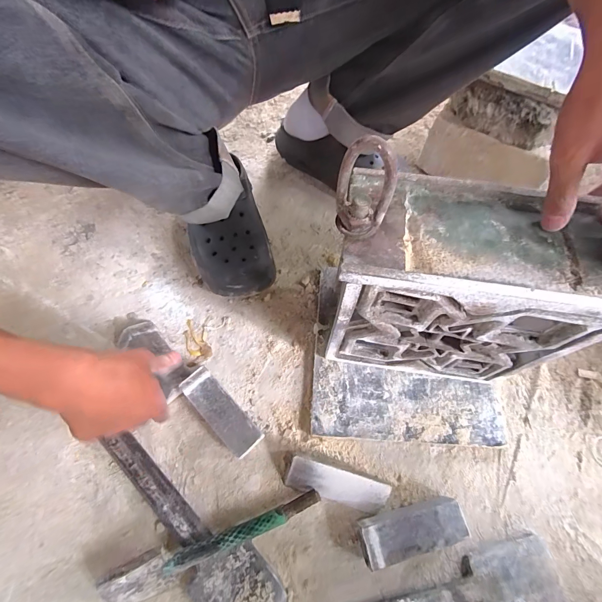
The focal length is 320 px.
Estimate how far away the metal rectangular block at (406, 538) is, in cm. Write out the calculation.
Edge pixels: (362, 548), (463, 514)
True size ≈ 12.1 cm
Size in the image = sqrt((463 - 362)^2 + (548 - 514)^2) = 107 px
Depth = focal length * true size / size in the image = 320 * 12.1 / 107 = 36.2 cm
